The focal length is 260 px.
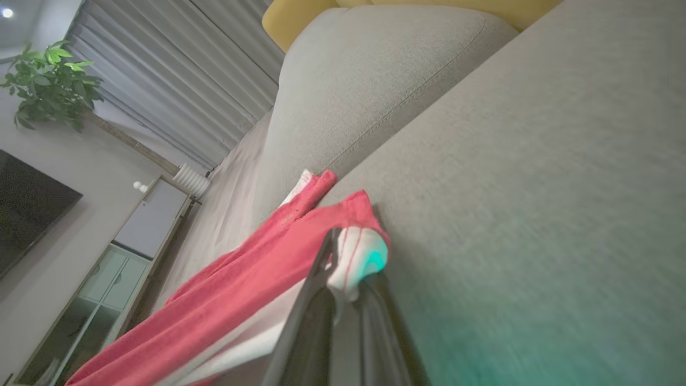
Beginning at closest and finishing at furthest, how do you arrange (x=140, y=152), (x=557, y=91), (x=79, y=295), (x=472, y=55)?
1. (x=557, y=91)
2. (x=472, y=55)
3. (x=79, y=295)
4. (x=140, y=152)

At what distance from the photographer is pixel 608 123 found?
124 mm

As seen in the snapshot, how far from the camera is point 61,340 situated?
1524 millimetres

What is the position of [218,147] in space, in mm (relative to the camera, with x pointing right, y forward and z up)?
(-1721, 3637, 927)

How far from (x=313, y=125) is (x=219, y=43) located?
10.692 feet

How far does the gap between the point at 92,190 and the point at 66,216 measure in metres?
0.373

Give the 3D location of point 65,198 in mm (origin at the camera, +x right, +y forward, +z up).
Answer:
(-2293, 2081, 134)

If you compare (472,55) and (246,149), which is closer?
(472,55)

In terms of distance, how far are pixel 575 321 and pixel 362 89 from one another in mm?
434

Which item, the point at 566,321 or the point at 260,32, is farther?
the point at 260,32

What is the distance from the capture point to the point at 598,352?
0.276 ft

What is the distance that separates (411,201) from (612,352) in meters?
0.123

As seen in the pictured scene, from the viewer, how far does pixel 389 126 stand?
1.297 ft

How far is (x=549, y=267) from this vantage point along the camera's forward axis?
107mm

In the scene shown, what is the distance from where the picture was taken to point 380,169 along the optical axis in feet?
0.805

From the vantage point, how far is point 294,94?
2.578ft

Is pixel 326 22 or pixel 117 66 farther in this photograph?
pixel 117 66

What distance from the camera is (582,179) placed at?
118 mm

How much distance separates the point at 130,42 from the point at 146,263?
250.0cm

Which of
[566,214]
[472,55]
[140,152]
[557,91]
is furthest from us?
[140,152]

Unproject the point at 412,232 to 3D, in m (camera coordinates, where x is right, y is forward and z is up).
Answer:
(0.043, 0.167, -0.011)

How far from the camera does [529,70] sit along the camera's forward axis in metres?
0.188

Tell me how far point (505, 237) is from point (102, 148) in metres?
3.667
